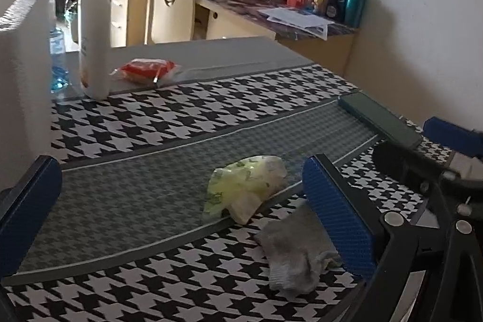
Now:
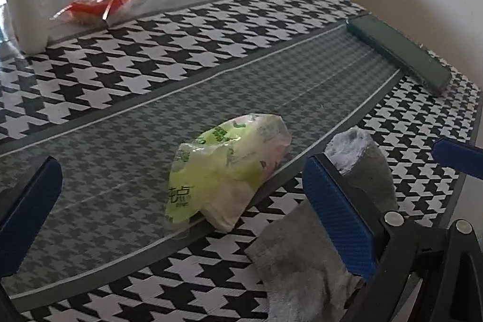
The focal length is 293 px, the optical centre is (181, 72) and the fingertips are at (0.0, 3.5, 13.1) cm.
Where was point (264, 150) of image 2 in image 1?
[268, 176]
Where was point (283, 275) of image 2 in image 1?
[279, 252]
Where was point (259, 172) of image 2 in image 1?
[265, 189]
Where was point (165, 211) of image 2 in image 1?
[203, 209]
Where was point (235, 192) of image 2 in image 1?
[249, 198]
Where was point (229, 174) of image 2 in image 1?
[247, 186]
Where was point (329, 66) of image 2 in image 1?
[320, 130]
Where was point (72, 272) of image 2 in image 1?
[138, 244]
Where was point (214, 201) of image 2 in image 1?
[237, 200]
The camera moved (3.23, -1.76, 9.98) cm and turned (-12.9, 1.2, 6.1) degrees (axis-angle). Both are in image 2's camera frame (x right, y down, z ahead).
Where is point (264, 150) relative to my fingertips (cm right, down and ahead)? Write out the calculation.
Same point in image 1: (268, 176)
Lens distortion: too large to triangulate
Estimated depth ≈ 16.5 cm
Right of the camera ≈ 5.0 cm
Down from the camera ≈ 4.6 cm
Offset = (right, down, depth) - fingertips = (5.0, 4.6, 16.5) - (0.0, 3.5, 13.1) = (5.0, 1.1, 3.4) cm
Is that point where the fingertips would close? no
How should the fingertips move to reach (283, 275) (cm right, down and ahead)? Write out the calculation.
Same point in image 1: (279, 252)
Lens distortion: noticeable, but triangulation still works here
Without the rotation = (279, 252) rotated by (12.9, -1.2, -6.1) degrees = (276, 161)
Shift in y = 161 - 275 = -114 px
Pixels from centre = 161 - 72 = 89 px
Depth = (focal length · move down - pixels from centre · move ahead) / shift = (293 · (-1.76) - 89 · 9.98) / (-114) = (-515.68 - 888.22) / (-114) = -1403.9 / (-114) = 12.3 cm
Right of the camera ≈ 5.5 cm
Down from the camera ≈ 11.0 cm
Offset = (right, down, depth) - fingertips = (5.5, 11.0, 12.3) - (0.0, 3.5, 13.1) = (5.5, 7.5, -0.8) cm
Is that point where the fingertips would close? no
